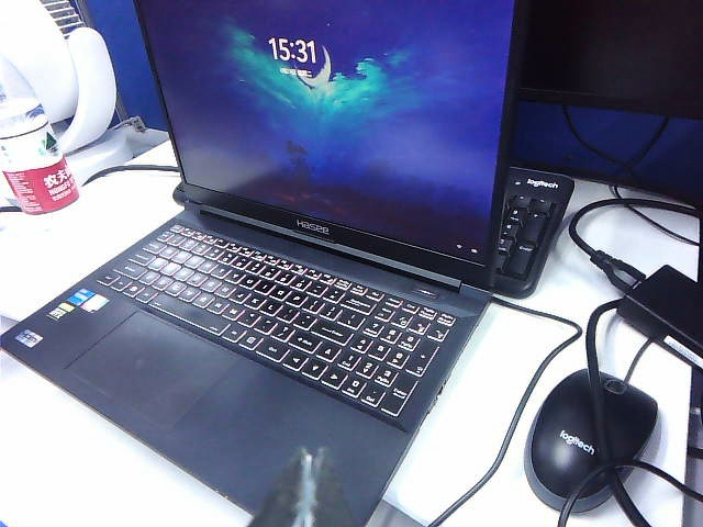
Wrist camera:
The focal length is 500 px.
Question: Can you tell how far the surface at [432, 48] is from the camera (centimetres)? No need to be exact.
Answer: The surface at [432, 48] sits about 34 cm away.

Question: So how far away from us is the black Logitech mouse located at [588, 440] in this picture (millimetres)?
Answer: Depth: 292 mm.

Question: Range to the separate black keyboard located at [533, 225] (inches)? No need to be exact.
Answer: About 19 in.

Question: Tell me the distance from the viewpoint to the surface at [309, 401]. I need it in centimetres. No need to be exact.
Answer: I'd estimate 35 cm.

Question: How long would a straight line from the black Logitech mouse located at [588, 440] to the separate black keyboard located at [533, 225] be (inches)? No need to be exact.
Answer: They're about 9 in apart.

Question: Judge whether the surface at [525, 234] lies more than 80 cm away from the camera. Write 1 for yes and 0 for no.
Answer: 0

